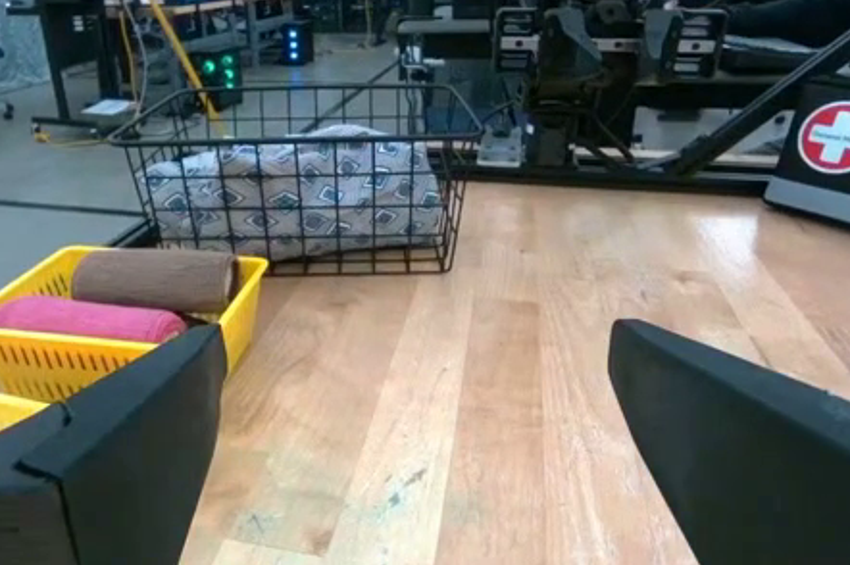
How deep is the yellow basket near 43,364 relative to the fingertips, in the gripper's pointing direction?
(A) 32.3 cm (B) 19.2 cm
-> B
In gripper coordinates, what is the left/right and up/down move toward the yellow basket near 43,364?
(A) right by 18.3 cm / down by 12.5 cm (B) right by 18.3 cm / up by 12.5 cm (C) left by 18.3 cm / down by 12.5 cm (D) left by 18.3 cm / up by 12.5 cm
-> C
